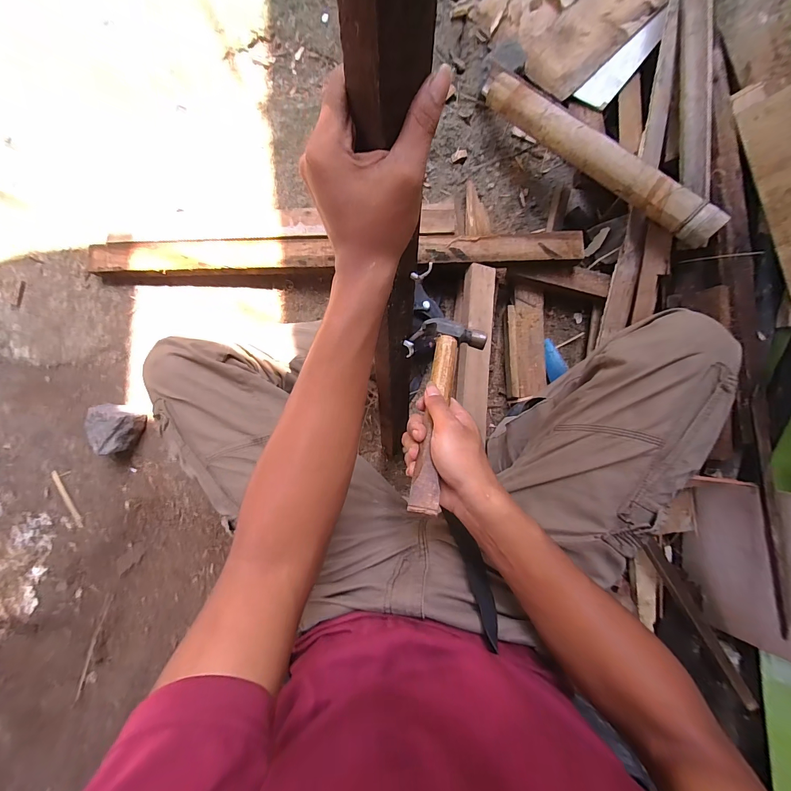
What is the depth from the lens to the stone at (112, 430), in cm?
72.4
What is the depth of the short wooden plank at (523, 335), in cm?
78.8
